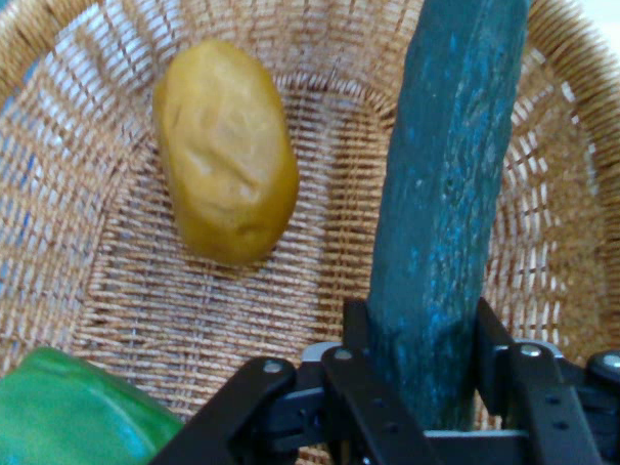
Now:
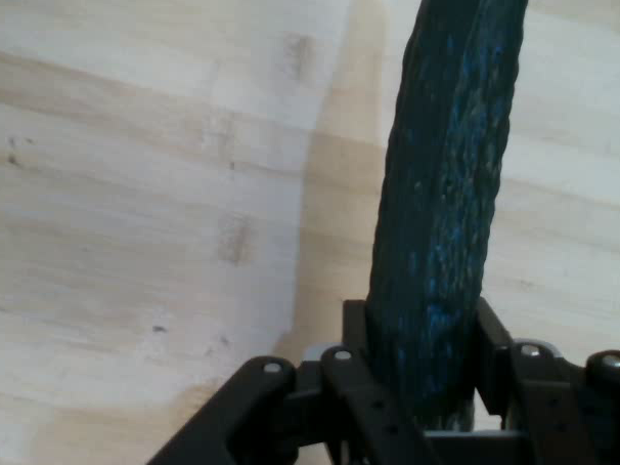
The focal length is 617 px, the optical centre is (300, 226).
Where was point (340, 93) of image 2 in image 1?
out of view
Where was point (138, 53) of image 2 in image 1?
out of view
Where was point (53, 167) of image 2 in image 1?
out of view
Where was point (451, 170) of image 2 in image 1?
moved
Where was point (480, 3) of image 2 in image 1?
moved
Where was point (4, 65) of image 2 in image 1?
out of view
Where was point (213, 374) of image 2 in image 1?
out of view
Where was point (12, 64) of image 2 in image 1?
out of view
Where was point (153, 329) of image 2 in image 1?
out of view
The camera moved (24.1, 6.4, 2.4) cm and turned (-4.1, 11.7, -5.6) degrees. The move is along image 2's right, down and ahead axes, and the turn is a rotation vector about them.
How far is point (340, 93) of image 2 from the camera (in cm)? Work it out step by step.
Match in image 1: out of view, so can't triangulate
Depth ≈ 30.2 cm
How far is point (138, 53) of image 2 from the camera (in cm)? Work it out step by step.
Match in image 1: out of view, so can't triangulate
Depth ≈ 29.3 cm
